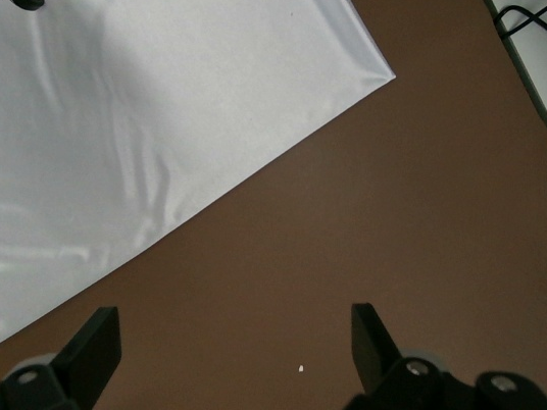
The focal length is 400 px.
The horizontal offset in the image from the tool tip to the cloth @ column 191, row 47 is 7.9 cm to the left.
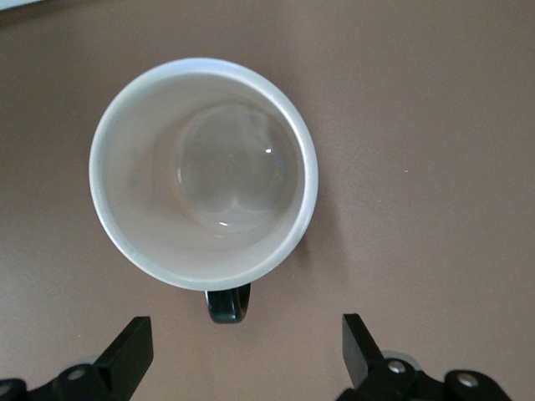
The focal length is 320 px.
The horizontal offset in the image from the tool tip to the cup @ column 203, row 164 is 3.3 cm to the left.
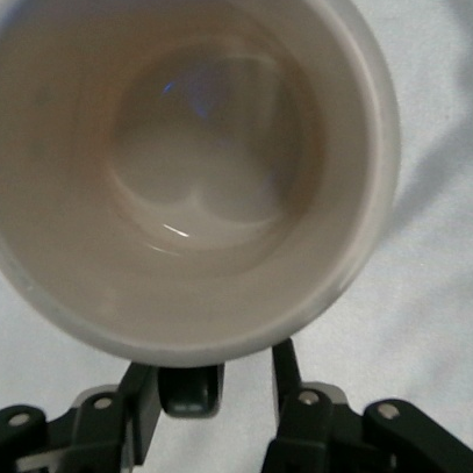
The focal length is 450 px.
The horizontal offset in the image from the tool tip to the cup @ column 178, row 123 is 1.4 cm to the left.
